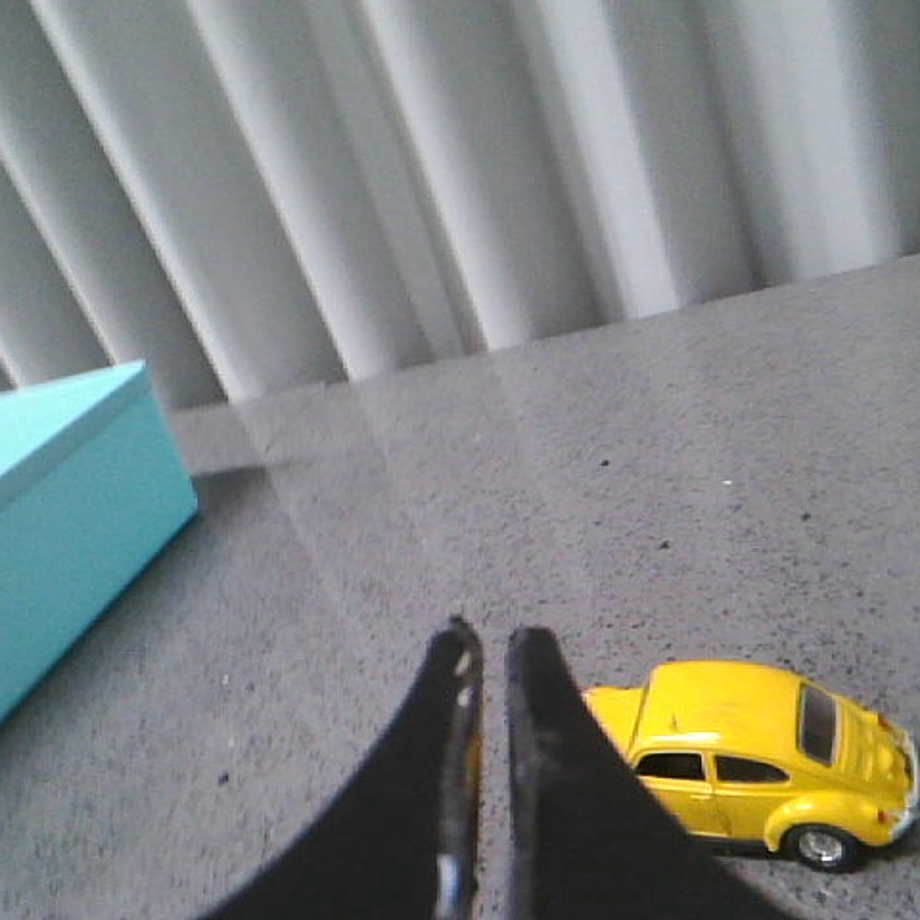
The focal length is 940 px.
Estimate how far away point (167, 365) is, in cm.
82.5
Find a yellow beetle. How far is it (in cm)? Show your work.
Pixel: (765, 758)
Edges: (727, 840), (774, 668)
Size in pixels = √((774 - 727)² + (840 - 668)²) = 178 px
Physical size ≈ 4.9 cm
Distance from the camera = focal length · physical size / size in pixels = 940 · 4.9 / 178 = 25.9 cm
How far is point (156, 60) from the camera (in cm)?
68.7
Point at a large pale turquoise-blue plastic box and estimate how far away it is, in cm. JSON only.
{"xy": [16, 506], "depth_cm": 47.1}
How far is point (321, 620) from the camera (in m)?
0.444
